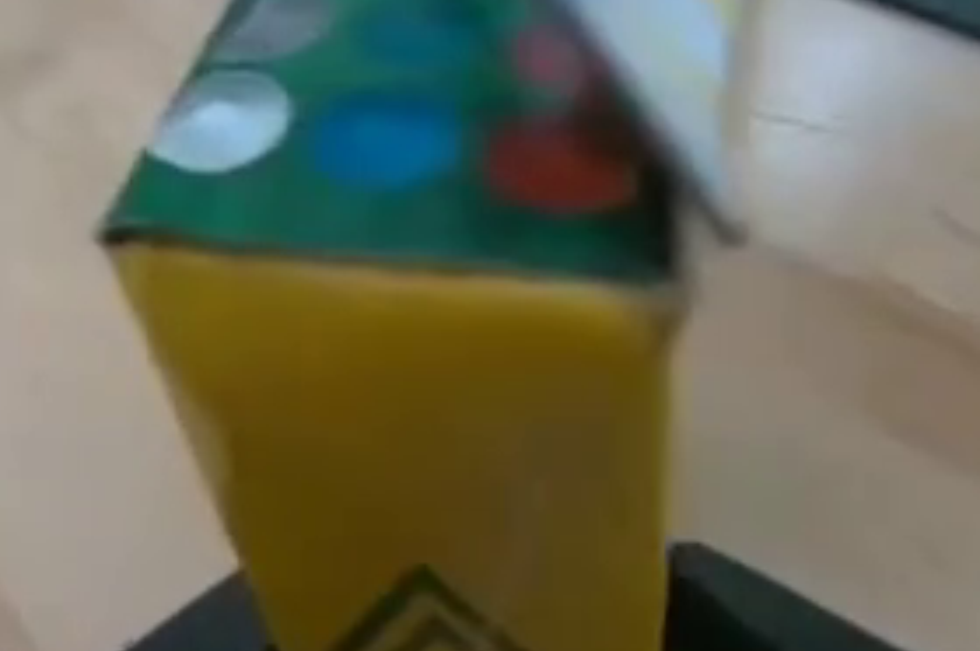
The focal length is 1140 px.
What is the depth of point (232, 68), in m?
0.065
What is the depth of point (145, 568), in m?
0.157
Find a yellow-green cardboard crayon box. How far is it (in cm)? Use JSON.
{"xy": [449, 351], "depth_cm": 5.7}
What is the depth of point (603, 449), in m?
0.061
